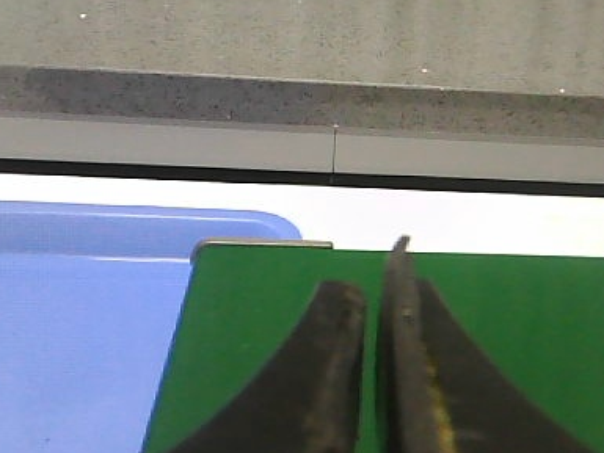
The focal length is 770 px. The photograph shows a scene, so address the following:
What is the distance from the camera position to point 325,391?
85 millimetres

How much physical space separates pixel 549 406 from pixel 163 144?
0.392 meters

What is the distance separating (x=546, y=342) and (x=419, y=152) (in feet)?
0.871

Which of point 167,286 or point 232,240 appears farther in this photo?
point 167,286

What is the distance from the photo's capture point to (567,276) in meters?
0.429

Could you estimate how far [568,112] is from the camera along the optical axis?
58.7 centimetres

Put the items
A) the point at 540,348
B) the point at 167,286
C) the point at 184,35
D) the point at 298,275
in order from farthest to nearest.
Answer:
1. the point at 184,35
2. the point at 167,286
3. the point at 298,275
4. the point at 540,348

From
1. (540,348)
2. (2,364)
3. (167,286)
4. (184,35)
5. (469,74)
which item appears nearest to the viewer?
(540,348)

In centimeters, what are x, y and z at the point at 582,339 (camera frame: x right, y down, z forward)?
(14.3, 5.8, 38.9)

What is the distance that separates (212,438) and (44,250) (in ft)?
1.669

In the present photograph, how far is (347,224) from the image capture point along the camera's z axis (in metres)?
0.600

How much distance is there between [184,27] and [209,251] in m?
0.304

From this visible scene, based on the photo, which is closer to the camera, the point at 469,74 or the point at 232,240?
the point at 232,240

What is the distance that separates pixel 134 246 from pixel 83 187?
11.4 cm

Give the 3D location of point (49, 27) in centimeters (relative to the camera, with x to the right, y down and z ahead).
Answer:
(-21.4, -17.0, 66.8)

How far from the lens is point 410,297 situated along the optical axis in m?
0.107

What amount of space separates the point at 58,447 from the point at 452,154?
1.179 ft

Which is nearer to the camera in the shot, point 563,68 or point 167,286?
point 167,286

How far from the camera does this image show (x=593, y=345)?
385 mm

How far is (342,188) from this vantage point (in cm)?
64.6

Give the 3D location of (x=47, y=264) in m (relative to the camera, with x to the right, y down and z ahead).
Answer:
(-0.171, 0.024, 0.549)

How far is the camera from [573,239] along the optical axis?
58.2cm

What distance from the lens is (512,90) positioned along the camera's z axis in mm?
584
